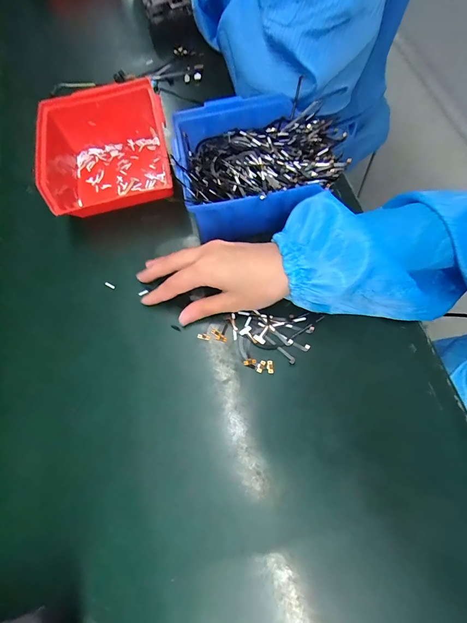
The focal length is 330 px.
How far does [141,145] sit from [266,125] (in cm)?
15.8

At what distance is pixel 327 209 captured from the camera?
0.827 feet

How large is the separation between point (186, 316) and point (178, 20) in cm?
45.9

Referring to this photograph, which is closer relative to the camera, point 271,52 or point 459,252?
point 459,252

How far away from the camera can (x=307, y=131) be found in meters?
0.324

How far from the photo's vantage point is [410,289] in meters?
0.258

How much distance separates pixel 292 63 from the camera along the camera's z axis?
337 mm

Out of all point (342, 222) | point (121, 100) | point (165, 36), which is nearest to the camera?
point (342, 222)

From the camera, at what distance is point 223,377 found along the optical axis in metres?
0.294

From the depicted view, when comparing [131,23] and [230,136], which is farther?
[131,23]

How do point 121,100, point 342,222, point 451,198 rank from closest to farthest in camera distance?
point 342,222, point 451,198, point 121,100

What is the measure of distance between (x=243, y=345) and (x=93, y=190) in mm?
254

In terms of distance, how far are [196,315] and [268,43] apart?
30.0cm

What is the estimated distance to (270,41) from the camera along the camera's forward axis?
343mm

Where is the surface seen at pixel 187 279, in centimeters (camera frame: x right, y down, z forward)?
(-4.0, -2.8, 28.2)

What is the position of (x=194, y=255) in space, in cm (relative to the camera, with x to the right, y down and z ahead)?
(-3.4, -4.8, 28.3)

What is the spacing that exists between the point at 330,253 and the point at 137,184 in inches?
9.66

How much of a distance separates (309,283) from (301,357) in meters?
0.071

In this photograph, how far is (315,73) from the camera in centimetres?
33.6

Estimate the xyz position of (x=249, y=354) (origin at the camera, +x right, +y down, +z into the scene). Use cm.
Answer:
(1.4, 3.8, 29.2)

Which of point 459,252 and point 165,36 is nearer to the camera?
point 459,252

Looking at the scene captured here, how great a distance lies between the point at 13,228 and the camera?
0.370m

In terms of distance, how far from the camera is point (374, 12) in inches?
13.63
